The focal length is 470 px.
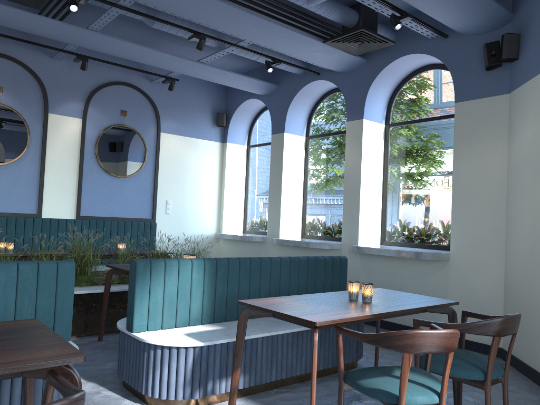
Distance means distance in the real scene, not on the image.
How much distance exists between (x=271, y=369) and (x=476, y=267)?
8.80 ft

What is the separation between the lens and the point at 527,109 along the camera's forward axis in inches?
172

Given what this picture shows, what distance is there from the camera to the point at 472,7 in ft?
14.7

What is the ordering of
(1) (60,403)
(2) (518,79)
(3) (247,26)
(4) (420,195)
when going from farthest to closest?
1. (4) (420,195)
2. (3) (247,26)
3. (2) (518,79)
4. (1) (60,403)

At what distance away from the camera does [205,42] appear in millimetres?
5605

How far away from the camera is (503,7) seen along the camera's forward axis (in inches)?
181

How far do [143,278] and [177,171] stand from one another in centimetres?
511

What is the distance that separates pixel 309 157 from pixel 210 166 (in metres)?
1.97

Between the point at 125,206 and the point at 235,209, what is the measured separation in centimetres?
212

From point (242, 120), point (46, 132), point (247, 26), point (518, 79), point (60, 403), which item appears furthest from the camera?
point (242, 120)

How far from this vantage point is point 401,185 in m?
6.30

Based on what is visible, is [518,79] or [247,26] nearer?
[518,79]

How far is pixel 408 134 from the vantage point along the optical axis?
6.27 metres

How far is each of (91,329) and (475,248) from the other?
410cm

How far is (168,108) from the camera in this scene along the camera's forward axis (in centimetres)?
806

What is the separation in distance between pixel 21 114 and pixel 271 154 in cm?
372

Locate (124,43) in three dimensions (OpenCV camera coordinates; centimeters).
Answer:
(-186, -204, 599)

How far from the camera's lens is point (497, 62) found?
15.7 feet

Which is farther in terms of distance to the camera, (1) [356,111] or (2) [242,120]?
(2) [242,120]

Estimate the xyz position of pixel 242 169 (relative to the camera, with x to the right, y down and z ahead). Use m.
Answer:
(-0.53, -0.63, 8.94)

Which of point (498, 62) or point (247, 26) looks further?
point (247, 26)

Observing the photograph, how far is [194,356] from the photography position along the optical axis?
3.06 metres

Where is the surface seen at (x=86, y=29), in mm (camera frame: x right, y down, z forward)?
(-2222, -2094, 5654)
